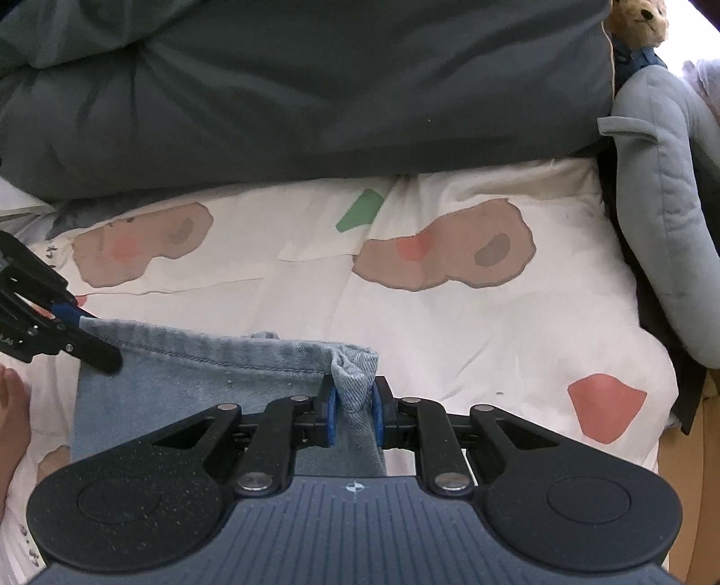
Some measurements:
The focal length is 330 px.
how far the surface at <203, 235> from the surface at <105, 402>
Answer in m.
0.199 m
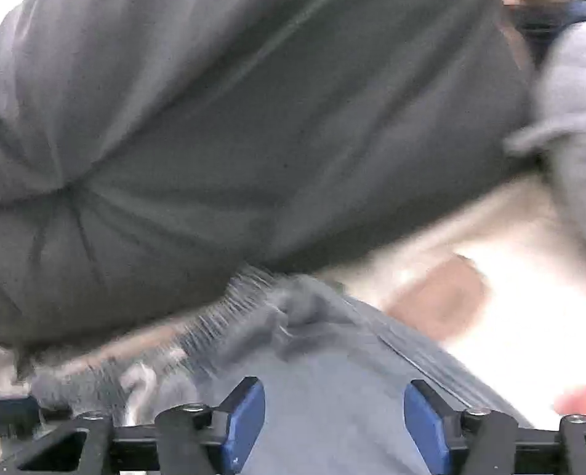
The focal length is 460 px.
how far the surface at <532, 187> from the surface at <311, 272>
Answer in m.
0.235 m
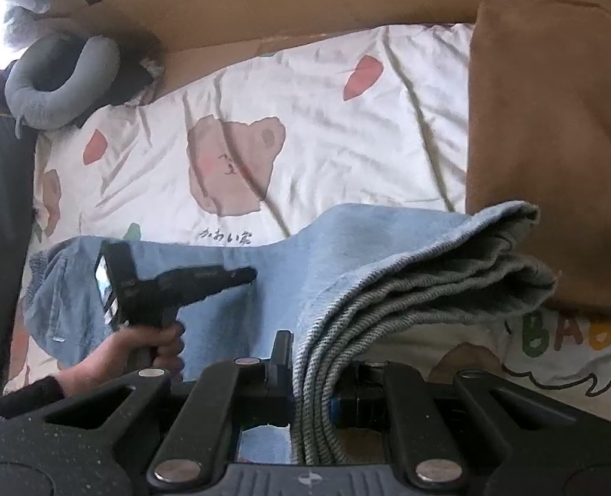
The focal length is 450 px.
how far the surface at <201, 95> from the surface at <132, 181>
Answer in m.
0.209 m
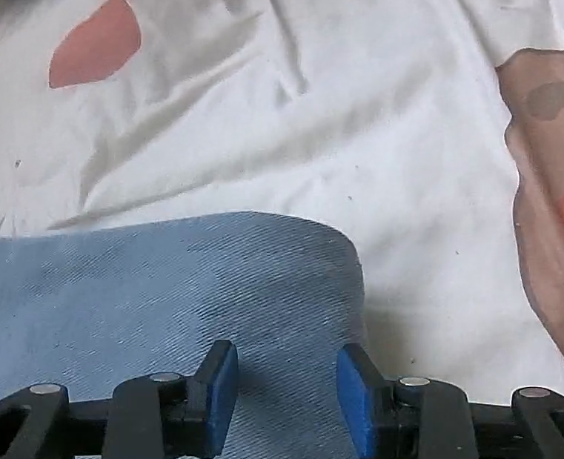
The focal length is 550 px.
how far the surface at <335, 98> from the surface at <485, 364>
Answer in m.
0.164 m
